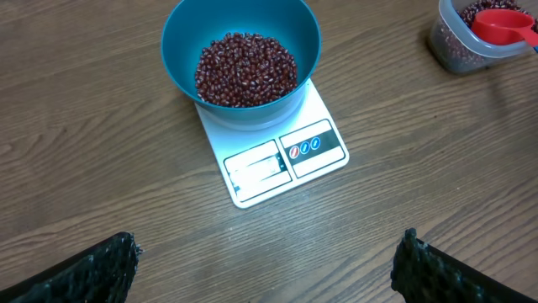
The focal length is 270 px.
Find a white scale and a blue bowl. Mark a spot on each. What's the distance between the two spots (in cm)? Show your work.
White scale: at (277, 154), depth ≈ 33.0 cm
Blue bowl: at (203, 19), depth ≈ 32.5 cm
Offset across the image ≈ 18.4 cm
Depth offset = 33.0 - 32.5 = 0.5 cm
Total distance = √(offset across the image² + depth offset²) = √(18.4² + 0.5²) = 18.4 cm
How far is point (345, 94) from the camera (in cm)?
38.1
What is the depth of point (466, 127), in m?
0.368
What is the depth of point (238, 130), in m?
0.333
